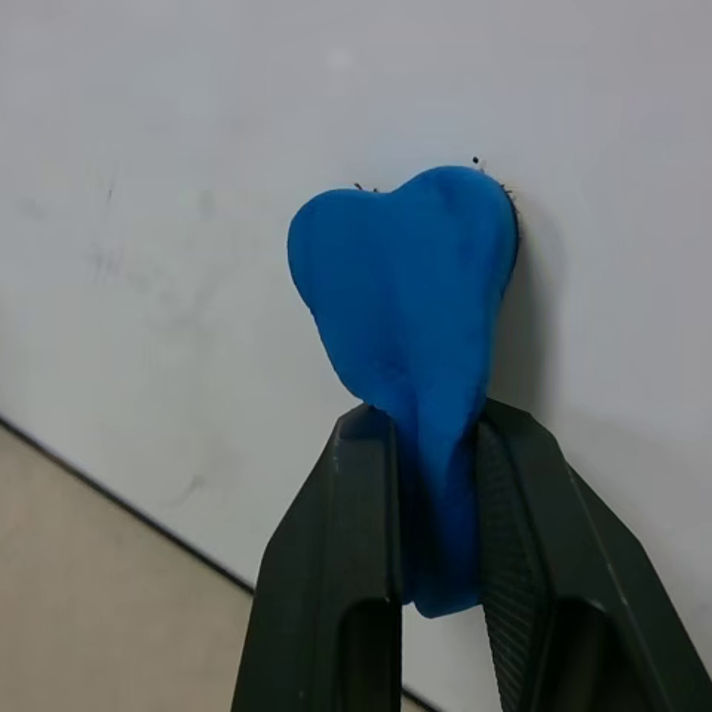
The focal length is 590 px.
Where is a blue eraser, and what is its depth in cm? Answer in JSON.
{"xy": [402, 270], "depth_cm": 9.0}
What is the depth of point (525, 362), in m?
0.101
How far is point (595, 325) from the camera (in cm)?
9.4
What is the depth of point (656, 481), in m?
0.100
